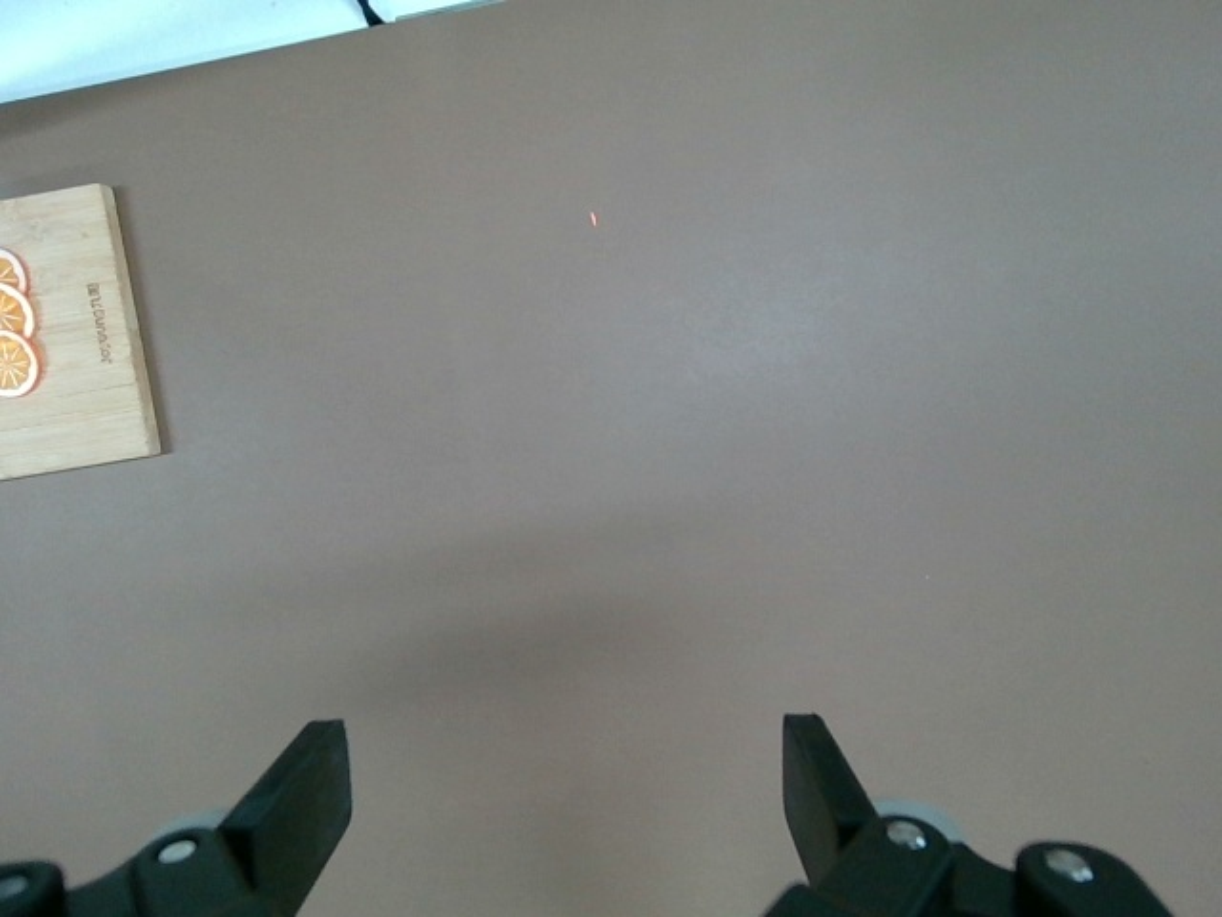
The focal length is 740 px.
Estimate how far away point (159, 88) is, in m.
0.639
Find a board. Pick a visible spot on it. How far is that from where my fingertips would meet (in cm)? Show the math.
Where the fingertips would meet: at (567, 730), depth ≈ 16.4 cm
Board: at (73, 373), depth ≈ 63.9 cm
Ahead = object depth - fingertip depth = 63.9 - 16.4 = 47.5 cm
Right of the fingertips ≈ -46.3 cm
Down from the fingertips ≈ -13.7 cm
Straight-line distance = √(ahead² + right² + down²) = √(47.5² + (-46.3)² + (-13.7)²) = 67.7 cm
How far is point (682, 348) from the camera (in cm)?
62.5
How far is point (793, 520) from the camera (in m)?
0.629
